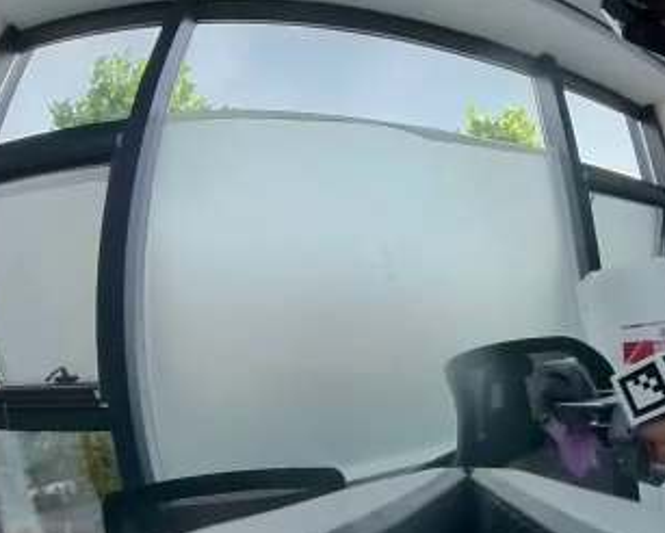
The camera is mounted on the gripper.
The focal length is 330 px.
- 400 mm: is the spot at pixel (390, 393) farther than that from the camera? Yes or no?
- Yes
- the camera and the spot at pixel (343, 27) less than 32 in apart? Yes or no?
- No
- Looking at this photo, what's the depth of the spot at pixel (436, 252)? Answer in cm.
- Around 117.0 cm
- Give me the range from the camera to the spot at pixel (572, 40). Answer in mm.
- Around 1197 mm
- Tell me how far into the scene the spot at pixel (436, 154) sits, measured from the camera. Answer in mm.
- Around 1254 mm
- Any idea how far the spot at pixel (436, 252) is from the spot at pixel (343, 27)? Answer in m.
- Around 1.115 m
